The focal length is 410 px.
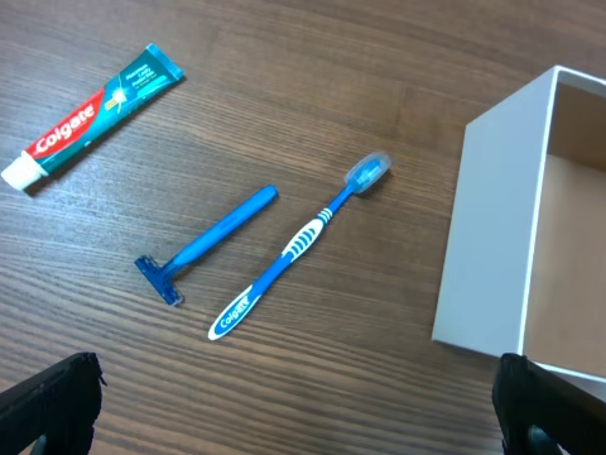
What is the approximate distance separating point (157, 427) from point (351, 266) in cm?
18.0

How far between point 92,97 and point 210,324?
0.182 meters

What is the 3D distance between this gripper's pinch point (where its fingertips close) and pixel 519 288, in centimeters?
18.6

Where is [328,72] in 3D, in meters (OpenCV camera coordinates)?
(0.021, -0.128, 0.340)

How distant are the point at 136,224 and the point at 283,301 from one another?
12.1cm

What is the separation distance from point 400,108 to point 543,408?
0.999 ft

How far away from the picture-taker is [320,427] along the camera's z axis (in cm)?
29.8

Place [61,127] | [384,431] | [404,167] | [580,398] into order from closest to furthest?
[580,398] → [61,127] → [384,431] → [404,167]

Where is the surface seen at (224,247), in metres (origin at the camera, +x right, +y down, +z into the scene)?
(-0.059, 0.015, 0.305)

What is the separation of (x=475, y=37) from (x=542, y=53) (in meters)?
0.068

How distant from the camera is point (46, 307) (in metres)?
0.278

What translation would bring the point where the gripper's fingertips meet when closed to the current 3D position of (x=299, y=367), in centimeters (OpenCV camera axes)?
(-0.1, 6.9, 20.7)

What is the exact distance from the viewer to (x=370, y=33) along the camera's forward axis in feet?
1.156

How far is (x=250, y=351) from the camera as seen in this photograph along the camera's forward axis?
297 millimetres

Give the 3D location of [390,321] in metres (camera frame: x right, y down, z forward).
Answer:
(0.068, 0.073, 0.319)

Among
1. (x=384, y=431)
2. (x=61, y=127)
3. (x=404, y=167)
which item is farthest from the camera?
(x=404, y=167)

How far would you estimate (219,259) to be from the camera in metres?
0.303

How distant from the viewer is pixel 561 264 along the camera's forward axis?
350 millimetres

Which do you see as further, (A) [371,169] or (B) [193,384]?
(A) [371,169]

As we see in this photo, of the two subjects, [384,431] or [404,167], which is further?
[404,167]

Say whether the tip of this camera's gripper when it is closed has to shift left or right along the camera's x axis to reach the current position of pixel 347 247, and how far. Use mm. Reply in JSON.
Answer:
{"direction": "right", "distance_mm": 37}

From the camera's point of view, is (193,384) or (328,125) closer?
(193,384)

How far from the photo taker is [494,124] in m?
0.308

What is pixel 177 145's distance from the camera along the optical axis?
12.19 inches

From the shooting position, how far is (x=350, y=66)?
1.130 feet

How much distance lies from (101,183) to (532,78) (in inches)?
14.95

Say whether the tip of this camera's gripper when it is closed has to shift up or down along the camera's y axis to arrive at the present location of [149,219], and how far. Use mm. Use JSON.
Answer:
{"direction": "up", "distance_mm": 40}
